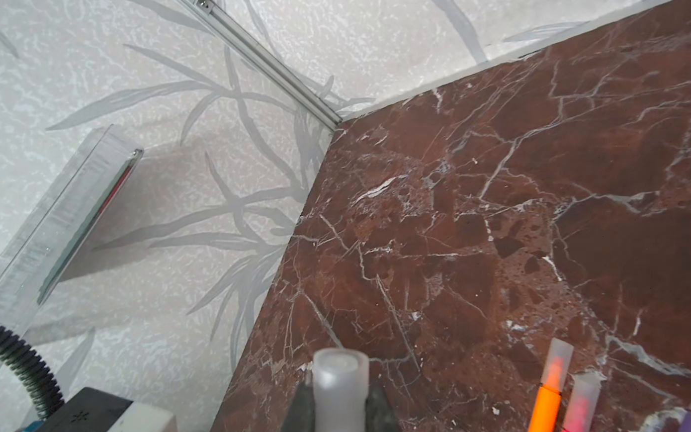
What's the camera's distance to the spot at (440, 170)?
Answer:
Roughly 19.1 inches.
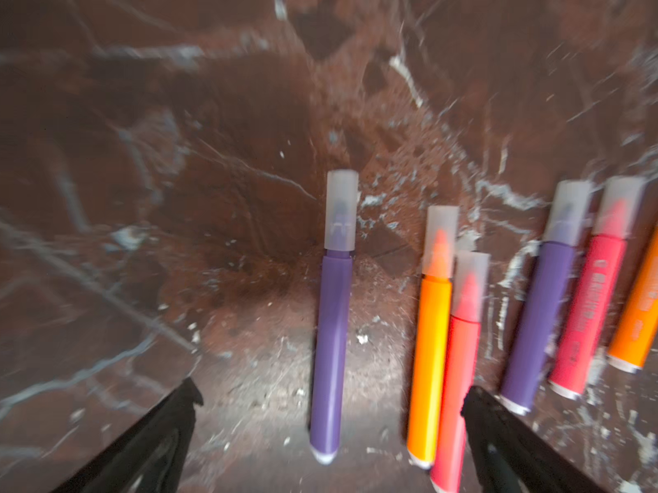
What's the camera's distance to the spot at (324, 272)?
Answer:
Roughly 5.4 inches.
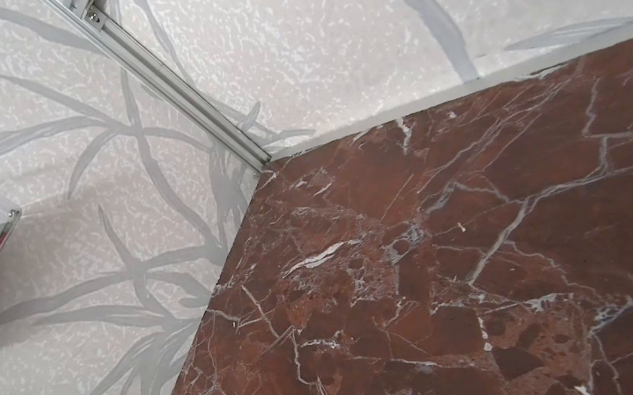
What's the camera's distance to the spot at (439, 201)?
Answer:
Roughly 17.9 inches.
